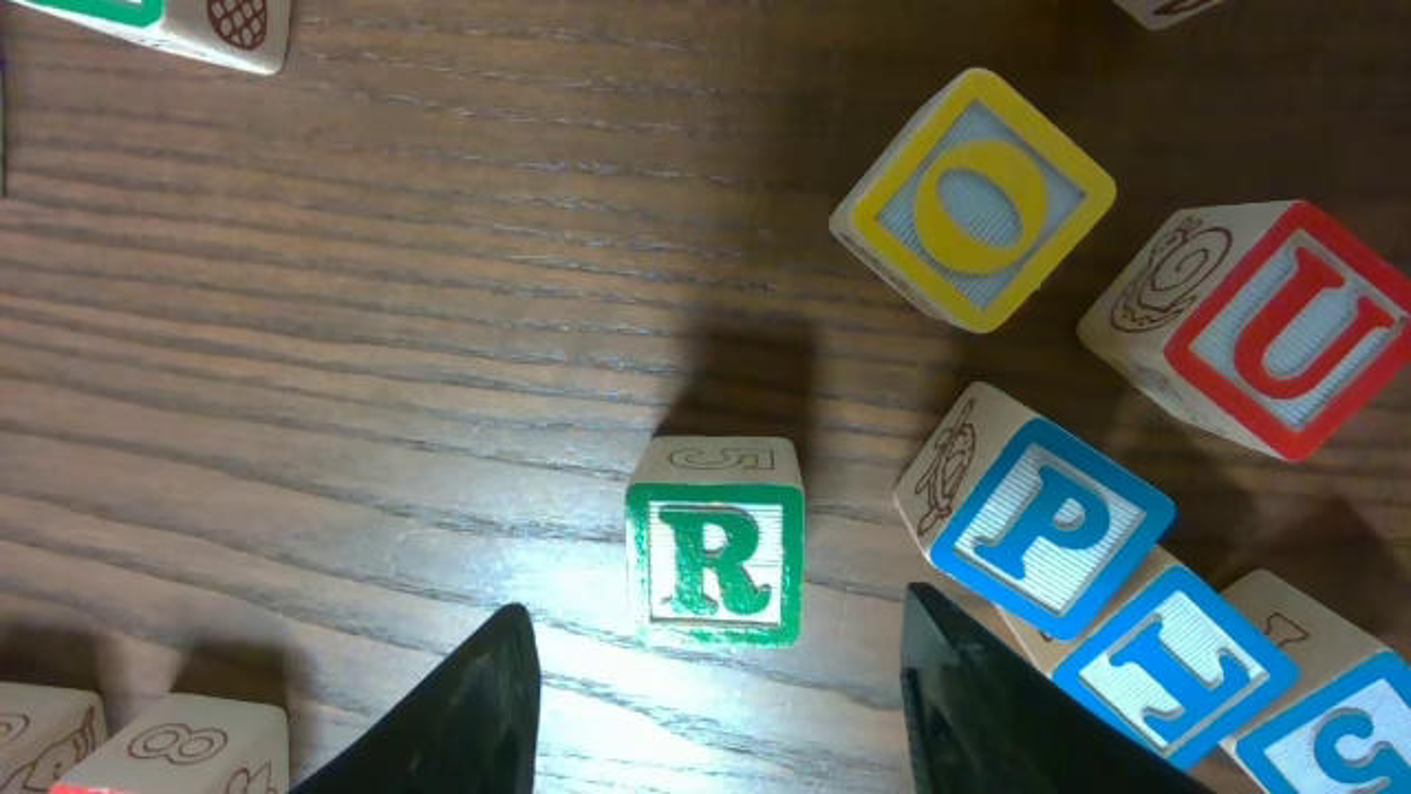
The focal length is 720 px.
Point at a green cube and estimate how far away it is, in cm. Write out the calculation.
Location: (717, 486)
Edges: (629, 541), (803, 541)
Size in pixels = 803 - 629 = 174 px
Actual size: about 2.9 cm
Distance from the camera = focal length * actual size / size in pixels = 720 * 2.9 / 174 = 12.0 cm
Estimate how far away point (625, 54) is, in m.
0.135
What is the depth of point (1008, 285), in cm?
10.9
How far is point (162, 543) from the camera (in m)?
0.163
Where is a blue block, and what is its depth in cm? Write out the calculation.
Location: (1061, 521)
Edges: (1001, 605), (1106, 457)
Size in pixels = sqrt((1106 - 1001)^2 + (605 - 457)^2) = 181 px
Actual size: about 2.9 cm
Distance from the camera = focal length * actual size / size in pixels = 720 * 2.9 / 181 = 11.5 cm
